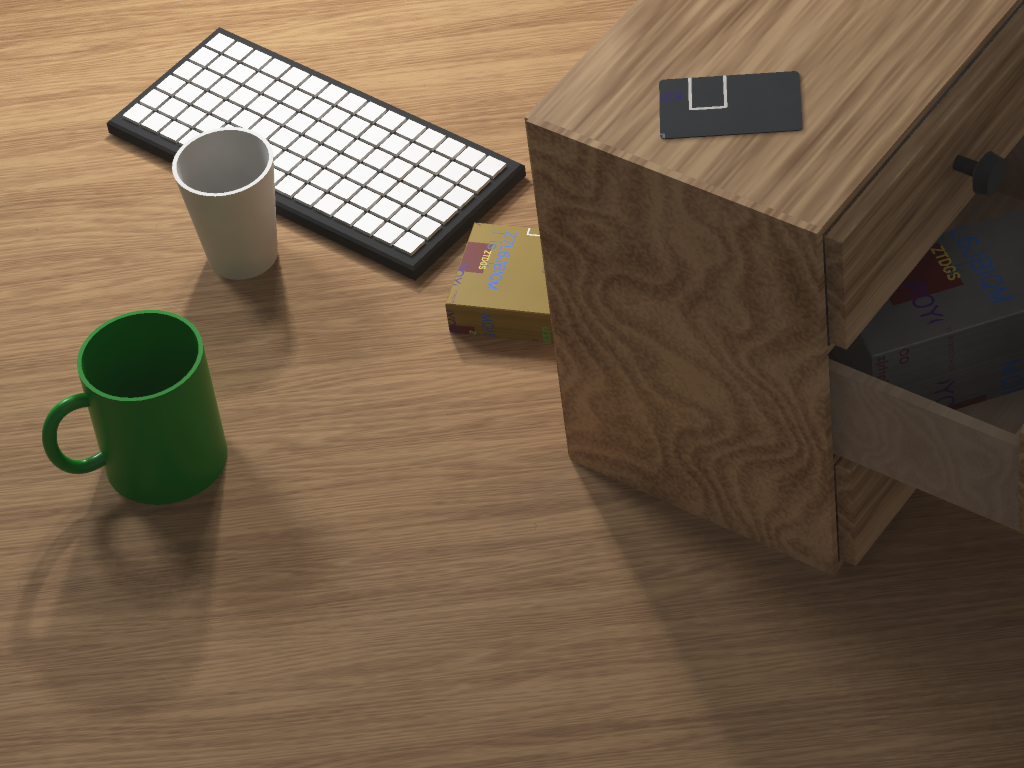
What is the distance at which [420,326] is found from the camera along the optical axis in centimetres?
240.0

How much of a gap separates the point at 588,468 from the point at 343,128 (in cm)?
38.7

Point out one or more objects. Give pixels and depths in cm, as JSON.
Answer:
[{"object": "keyboard", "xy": [328, 151], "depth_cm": 251.3}, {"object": "mug", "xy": [146, 409], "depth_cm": 223.9}]

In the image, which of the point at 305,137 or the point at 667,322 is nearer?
the point at 667,322

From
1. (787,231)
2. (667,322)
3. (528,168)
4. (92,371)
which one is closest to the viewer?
(787,231)

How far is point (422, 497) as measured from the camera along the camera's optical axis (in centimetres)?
228.6

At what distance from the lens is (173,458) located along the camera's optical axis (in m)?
2.28

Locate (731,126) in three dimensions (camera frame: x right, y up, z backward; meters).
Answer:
(0.133, 0.156, -2.055)

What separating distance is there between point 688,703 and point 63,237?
25.51 inches

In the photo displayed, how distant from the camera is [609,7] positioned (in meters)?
2.62

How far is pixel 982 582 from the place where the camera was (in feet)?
7.17

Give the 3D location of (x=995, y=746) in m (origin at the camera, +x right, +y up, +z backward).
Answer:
(0.298, -0.223, -2.094)

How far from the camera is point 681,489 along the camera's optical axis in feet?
7.35

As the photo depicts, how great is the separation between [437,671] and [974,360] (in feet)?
1.30

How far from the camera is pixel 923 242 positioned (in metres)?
2.09

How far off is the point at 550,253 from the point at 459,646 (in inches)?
10.29

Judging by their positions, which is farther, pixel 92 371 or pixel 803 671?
pixel 92 371

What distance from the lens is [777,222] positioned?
2.00 m
